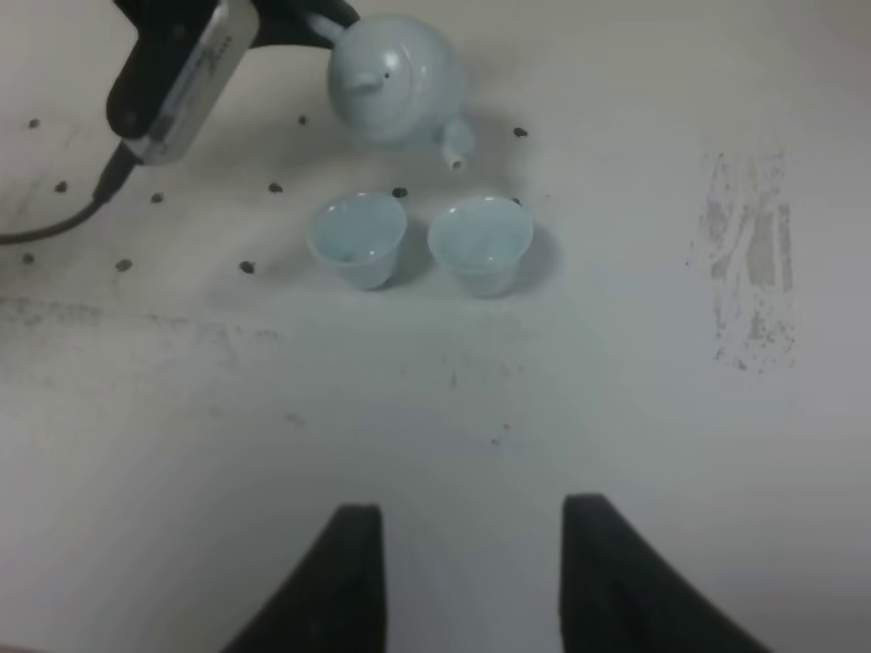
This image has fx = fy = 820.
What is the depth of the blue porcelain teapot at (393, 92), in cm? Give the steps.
Real size ≈ 7.4 cm
Opposite edges: (330, 92), (466, 92)
Size in the image = 466 - 330 = 136 px
Distance from the camera = focal length × real size / size in the image = 820 × 7.4 / 136 = 44.6 cm
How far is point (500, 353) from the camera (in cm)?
44.8
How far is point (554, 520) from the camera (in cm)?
38.2
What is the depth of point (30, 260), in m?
0.55
